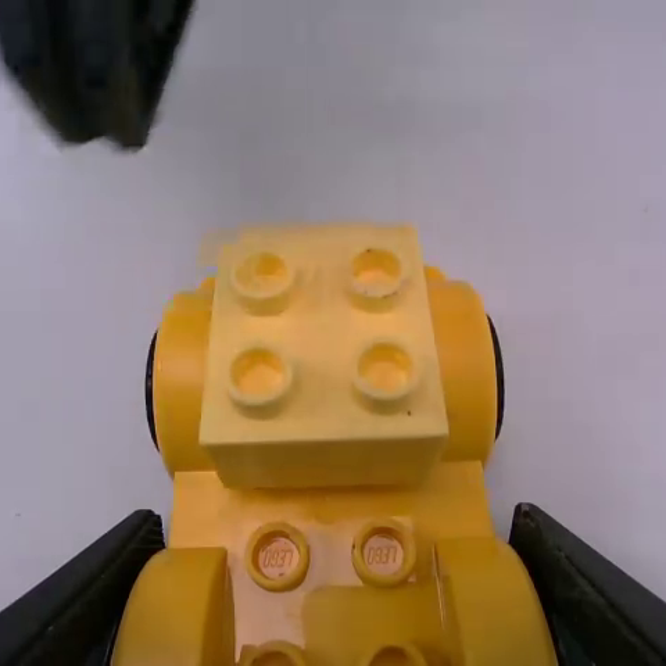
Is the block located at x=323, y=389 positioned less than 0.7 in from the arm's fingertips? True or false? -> false
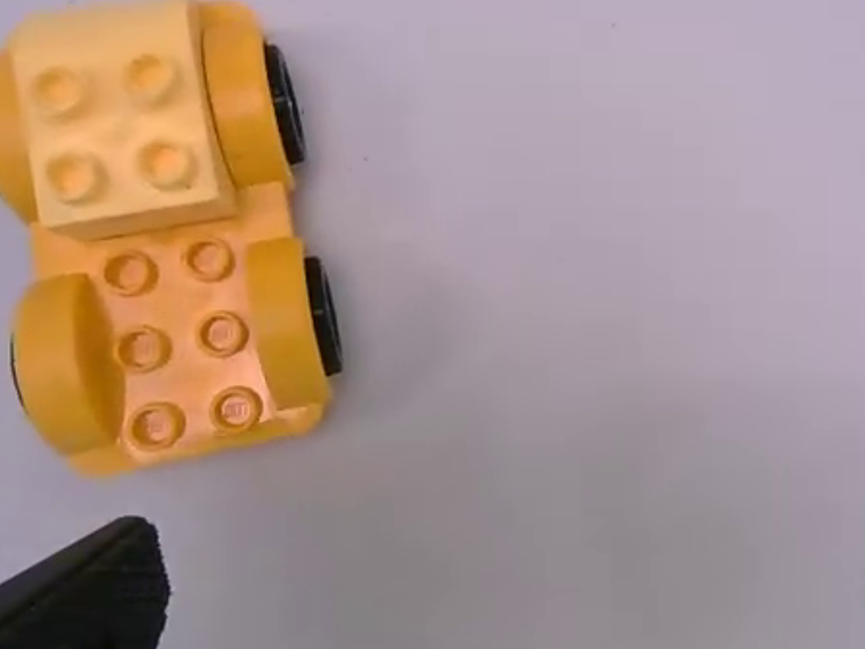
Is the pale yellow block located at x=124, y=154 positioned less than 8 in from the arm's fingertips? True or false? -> true
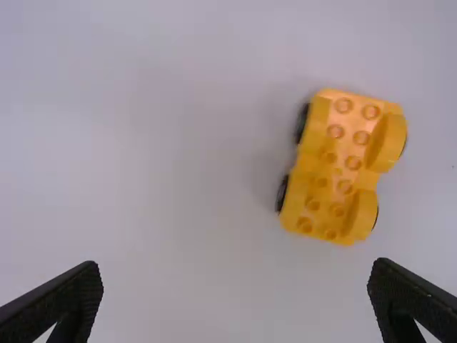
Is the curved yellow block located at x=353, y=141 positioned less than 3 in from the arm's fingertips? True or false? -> false
